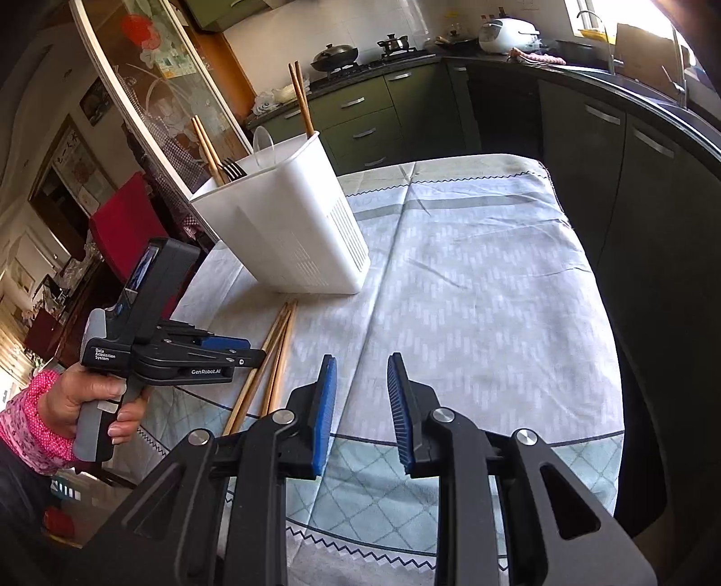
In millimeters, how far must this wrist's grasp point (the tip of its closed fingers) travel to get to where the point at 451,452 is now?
71

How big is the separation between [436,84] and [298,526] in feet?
6.213

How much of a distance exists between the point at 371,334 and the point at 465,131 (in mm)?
1763

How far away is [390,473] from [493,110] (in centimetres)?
141.7

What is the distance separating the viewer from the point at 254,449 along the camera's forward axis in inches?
2.53

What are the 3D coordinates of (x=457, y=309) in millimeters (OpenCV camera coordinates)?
(88, 10, 236)

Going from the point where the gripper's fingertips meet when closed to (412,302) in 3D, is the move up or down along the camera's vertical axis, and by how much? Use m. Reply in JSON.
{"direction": "up", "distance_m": 0.032}

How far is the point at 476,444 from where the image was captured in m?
0.064

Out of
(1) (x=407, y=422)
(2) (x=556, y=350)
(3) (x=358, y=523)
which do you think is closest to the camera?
(1) (x=407, y=422)

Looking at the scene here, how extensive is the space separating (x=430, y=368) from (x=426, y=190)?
25.8 cm

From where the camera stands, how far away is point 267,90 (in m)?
1.408

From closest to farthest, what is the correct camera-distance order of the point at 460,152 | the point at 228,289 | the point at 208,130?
the point at 228,289 → the point at 208,130 → the point at 460,152

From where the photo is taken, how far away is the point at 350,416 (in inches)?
8.29

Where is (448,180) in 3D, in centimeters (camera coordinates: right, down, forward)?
(13.2, -17.1, 36.4)

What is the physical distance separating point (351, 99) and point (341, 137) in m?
0.262

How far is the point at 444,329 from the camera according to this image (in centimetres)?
22.9

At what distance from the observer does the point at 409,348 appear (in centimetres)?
23.0

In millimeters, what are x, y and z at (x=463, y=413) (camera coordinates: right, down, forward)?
(77, 85, 181)

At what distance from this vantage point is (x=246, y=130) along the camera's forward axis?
138.0 cm

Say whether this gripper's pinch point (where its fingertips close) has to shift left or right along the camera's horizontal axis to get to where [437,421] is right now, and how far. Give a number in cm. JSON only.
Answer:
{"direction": "right", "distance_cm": 2.3}

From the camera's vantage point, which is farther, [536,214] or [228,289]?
[228,289]

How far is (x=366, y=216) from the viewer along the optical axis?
14.62 inches

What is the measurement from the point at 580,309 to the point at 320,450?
9.33 inches

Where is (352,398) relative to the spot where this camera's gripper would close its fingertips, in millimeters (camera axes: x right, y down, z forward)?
(-6, 47, 91)

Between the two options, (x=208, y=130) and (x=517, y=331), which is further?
(x=208, y=130)

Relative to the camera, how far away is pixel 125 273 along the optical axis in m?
0.767

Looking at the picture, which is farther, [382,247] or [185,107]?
[185,107]
